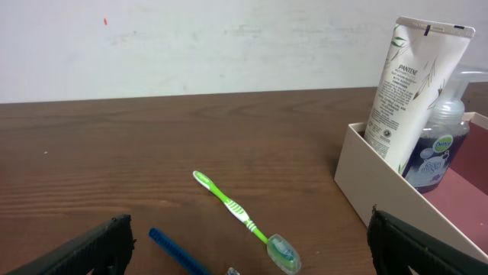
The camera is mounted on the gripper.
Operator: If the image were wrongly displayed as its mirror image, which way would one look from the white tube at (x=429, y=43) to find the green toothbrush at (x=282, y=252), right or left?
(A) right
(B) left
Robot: A
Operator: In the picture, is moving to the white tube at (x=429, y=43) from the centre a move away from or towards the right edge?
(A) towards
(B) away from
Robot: A
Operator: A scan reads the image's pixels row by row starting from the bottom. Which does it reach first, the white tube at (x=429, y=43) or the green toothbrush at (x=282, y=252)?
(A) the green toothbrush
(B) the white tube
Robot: A
